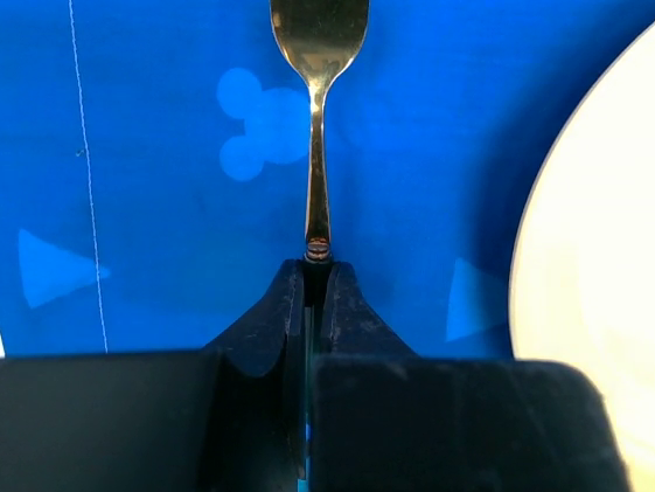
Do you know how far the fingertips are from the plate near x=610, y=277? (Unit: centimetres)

9.7

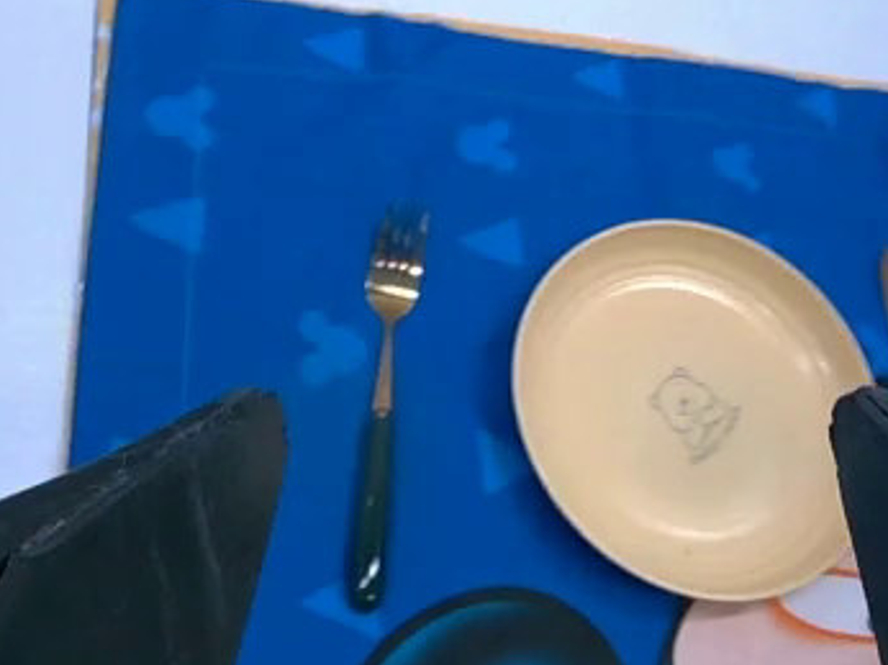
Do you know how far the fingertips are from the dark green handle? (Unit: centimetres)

30.1

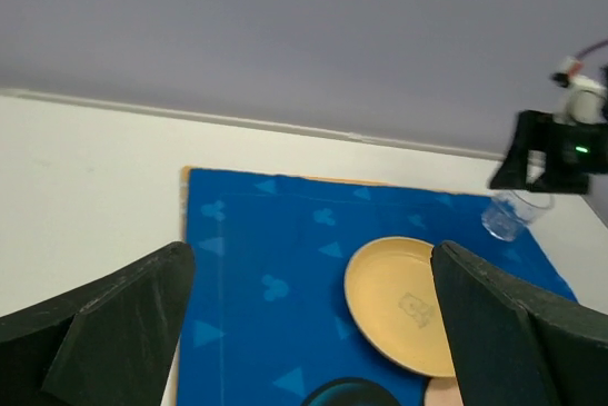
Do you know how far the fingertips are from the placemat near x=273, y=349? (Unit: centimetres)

33.9

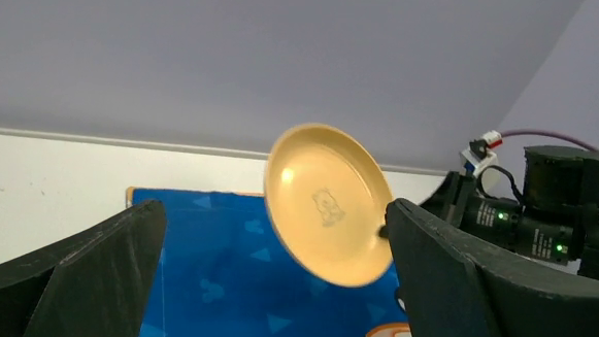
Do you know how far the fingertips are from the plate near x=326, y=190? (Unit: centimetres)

34.0

